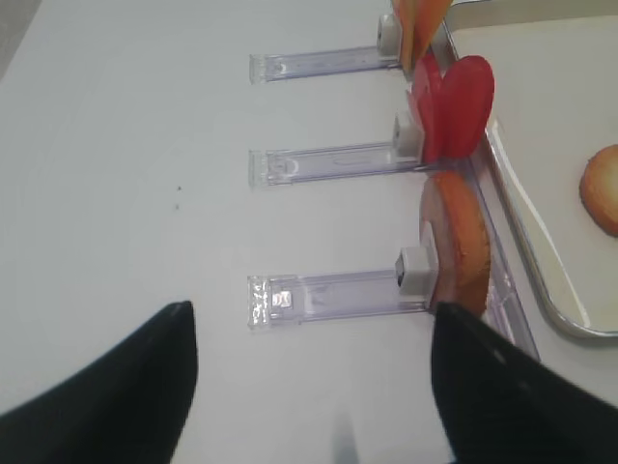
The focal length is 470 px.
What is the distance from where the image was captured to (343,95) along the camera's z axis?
1.524 ft

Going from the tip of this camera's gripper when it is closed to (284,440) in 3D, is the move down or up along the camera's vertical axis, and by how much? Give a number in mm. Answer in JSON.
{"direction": "down", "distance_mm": 112}

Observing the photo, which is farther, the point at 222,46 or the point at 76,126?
the point at 222,46

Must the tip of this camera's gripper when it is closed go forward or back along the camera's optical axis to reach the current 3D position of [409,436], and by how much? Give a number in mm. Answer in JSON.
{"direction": "forward", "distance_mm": 164}

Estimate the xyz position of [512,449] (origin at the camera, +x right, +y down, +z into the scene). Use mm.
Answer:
(33, 39, 78)

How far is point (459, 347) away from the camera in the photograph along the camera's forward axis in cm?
10.0

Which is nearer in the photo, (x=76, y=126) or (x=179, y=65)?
(x=76, y=126)

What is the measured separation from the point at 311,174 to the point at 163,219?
0.13 metres

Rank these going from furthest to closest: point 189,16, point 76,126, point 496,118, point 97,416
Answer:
point 189,16 → point 76,126 → point 496,118 → point 97,416

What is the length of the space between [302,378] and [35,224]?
26.3 cm

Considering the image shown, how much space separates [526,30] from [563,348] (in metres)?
0.34

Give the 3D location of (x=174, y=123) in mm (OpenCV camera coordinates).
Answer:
(-131, -84, 459)

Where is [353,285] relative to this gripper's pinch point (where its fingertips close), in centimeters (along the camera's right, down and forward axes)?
(3.1, 2.7, 22.5)

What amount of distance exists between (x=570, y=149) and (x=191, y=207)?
32.4 centimetres

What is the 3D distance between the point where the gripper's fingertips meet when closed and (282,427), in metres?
0.20

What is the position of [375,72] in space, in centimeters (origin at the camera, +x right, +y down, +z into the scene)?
(6.6, -13.9, 47.9)

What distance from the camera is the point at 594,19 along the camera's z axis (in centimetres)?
49.6

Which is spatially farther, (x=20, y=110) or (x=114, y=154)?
(x=20, y=110)

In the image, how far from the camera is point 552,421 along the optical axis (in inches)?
2.66

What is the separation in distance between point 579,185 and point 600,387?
0.528 ft

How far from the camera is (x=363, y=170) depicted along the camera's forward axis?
1.342 ft

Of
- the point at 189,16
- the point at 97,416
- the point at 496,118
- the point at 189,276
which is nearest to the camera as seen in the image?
the point at 97,416

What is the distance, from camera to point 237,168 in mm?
419

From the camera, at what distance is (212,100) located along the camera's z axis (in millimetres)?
475

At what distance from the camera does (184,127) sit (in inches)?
17.91

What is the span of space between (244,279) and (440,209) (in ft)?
0.52

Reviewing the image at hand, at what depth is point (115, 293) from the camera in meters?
0.36
